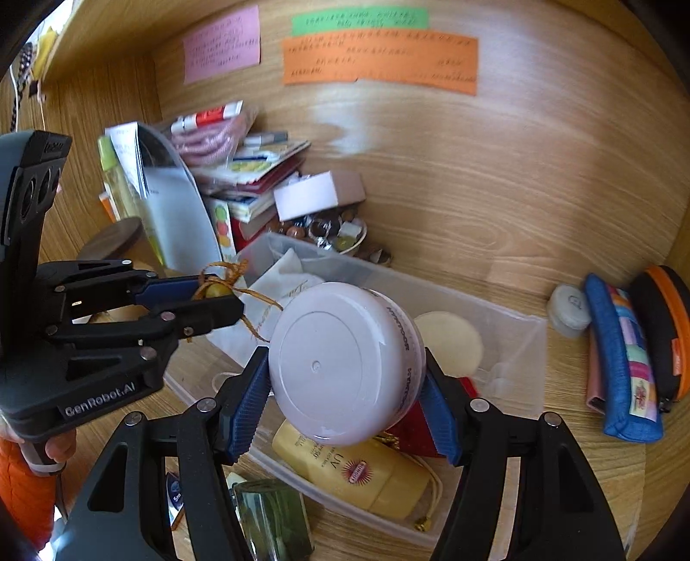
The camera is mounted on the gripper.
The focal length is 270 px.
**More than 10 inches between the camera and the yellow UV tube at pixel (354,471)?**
no

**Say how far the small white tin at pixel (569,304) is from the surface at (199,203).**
16.5 inches

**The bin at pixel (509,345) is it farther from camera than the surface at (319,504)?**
yes

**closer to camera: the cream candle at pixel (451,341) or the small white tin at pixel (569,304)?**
the cream candle

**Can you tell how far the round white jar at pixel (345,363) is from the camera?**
3.2 inches

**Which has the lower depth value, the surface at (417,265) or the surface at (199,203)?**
the surface at (199,203)

